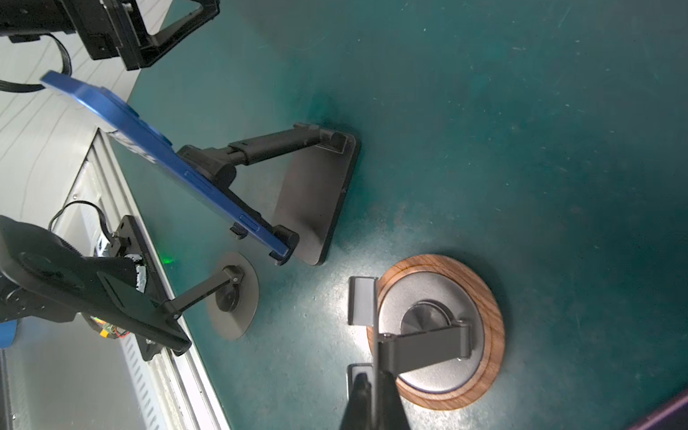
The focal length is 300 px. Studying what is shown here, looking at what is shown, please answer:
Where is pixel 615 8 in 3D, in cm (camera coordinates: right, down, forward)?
(17.3, -12.4, 17.9)

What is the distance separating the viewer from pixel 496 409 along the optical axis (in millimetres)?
183

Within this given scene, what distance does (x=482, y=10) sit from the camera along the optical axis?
0.23 meters

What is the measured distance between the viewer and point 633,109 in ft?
0.54

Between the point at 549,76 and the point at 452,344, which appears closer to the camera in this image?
the point at 452,344

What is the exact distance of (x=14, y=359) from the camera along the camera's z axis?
2.329 feet

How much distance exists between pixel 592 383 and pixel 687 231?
0.306ft

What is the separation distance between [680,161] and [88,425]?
734 mm

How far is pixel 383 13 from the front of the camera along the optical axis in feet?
0.94

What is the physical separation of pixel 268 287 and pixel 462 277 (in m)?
0.20

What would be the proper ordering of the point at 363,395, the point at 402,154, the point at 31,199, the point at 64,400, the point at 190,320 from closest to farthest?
the point at 363,395, the point at 402,154, the point at 190,320, the point at 64,400, the point at 31,199

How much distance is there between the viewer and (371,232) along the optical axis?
256 mm

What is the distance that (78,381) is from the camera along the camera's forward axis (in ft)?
1.74

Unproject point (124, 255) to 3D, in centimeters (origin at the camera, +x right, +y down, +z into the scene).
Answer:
(-31.7, 5.6, 47.2)

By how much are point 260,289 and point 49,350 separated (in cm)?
57.2

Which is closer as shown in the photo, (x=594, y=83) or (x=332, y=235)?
(x=594, y=83)

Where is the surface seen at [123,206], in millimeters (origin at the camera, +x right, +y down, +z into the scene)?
(-349, -11, 520)

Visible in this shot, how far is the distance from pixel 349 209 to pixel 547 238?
15.5 centimetres

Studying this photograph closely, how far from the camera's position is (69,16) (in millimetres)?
234

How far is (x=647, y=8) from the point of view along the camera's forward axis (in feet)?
0.55

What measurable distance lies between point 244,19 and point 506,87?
35.5 centimetres

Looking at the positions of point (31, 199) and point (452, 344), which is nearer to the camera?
point (452, 344)

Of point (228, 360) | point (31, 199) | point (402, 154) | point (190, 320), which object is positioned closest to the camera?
point (402, 154)
